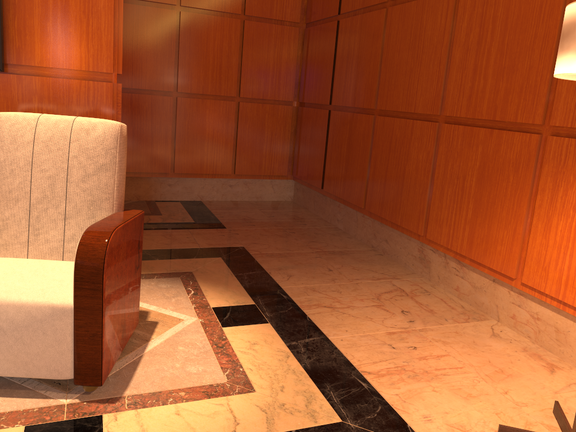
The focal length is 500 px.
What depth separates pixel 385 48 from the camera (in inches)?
148

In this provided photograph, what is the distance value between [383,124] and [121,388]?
2657 mm

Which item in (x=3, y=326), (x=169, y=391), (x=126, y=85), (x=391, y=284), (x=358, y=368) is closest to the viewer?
(x=3, y=326)

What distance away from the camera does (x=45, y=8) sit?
243cm

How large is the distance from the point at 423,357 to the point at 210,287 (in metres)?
1.26

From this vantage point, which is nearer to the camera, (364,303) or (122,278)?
(122,278)

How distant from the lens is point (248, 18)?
4.97 m

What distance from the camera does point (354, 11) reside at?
4.25m

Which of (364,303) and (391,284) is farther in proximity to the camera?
(391,284)

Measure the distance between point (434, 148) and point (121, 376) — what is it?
7.48 ft

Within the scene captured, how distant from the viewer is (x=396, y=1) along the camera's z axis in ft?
12.0

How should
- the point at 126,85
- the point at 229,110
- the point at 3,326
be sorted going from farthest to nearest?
the point at 229,110, the point at 126,85, the point at 3,326

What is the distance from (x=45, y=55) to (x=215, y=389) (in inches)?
70.8

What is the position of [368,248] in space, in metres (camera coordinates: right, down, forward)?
(0.64, 0.42, 3.97)

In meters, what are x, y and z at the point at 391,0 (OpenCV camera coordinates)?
(0.77, -1.46, 3.72)

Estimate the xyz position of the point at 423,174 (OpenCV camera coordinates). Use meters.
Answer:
(0.90, -0.15, 3.32)

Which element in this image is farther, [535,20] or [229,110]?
[229,110]

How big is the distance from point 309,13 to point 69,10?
3.05 m

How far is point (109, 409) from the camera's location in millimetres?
1746

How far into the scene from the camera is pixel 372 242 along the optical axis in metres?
4.01

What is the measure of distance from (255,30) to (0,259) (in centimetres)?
361

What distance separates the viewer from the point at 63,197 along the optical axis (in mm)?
2081

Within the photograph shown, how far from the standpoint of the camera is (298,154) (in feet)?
17.4
